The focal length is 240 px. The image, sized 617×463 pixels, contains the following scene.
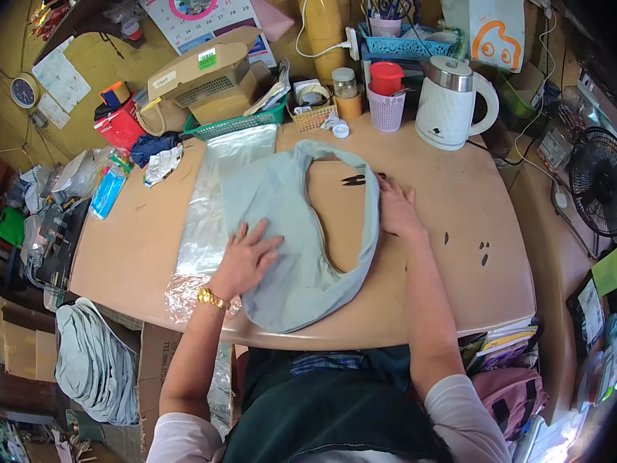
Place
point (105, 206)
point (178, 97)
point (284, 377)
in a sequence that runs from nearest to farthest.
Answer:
point (284, 377) < point (178, 97) < point (105, 206)

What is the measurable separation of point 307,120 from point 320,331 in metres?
0.507

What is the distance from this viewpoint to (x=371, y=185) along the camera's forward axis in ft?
1.332

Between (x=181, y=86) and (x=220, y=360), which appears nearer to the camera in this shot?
(x=181, y=86)

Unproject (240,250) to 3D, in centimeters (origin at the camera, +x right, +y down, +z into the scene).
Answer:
(-11.4, 3.1, 38.8)

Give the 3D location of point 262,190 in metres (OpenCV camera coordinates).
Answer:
(-0.097, -0.088, 0.493)

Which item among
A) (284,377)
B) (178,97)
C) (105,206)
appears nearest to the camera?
(284,377)

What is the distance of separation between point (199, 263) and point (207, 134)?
0.419m

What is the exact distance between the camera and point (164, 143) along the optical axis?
2.232 ft

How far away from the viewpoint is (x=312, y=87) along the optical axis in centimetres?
55.4

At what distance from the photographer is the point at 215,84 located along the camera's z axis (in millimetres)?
496

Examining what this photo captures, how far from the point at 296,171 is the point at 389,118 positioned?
0.905ft

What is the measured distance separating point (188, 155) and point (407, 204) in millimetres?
656

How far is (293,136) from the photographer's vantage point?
0.605 meters

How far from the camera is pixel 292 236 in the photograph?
46.3 centimetres

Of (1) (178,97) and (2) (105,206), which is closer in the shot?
(1) (178,97)

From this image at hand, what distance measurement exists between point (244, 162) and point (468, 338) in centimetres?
68.8

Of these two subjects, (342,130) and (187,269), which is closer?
(187,269)

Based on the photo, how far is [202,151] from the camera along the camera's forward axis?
0.668 m

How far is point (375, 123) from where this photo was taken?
1.848 feet

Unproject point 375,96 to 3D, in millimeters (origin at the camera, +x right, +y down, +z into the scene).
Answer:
(163, -318, 481)

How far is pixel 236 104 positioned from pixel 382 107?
41.0 centimetres

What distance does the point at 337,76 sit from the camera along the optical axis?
1.668 feet
